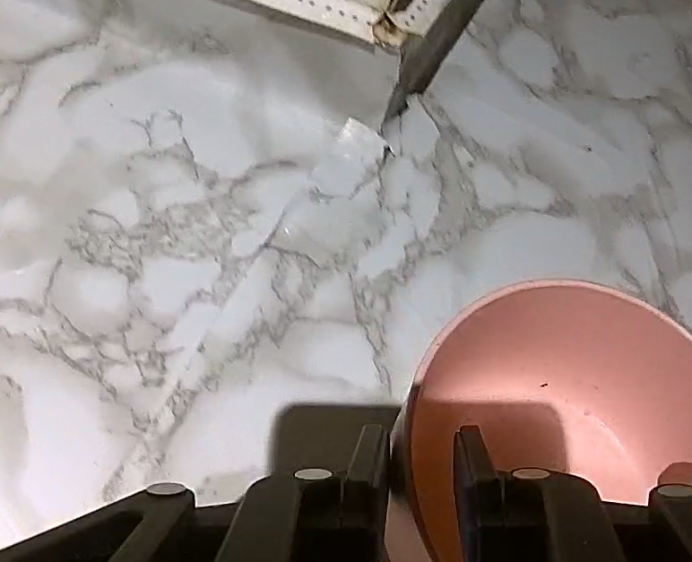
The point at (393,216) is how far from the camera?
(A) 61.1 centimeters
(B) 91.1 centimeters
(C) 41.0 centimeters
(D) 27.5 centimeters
(D)
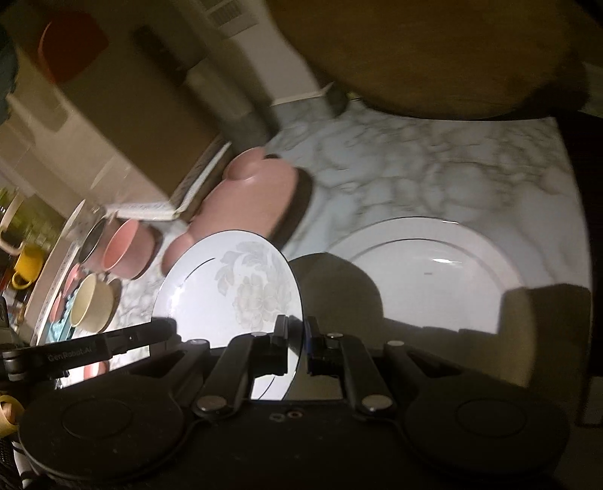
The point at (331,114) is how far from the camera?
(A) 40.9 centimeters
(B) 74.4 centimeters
(A)
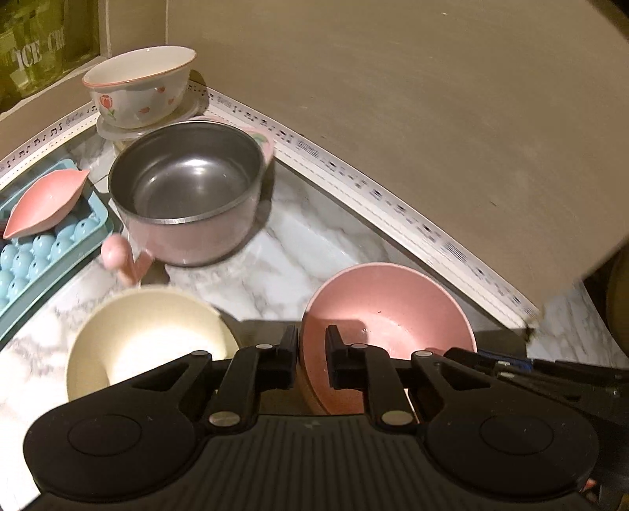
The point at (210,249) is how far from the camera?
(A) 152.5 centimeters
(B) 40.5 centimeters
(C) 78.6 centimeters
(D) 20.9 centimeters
(D)
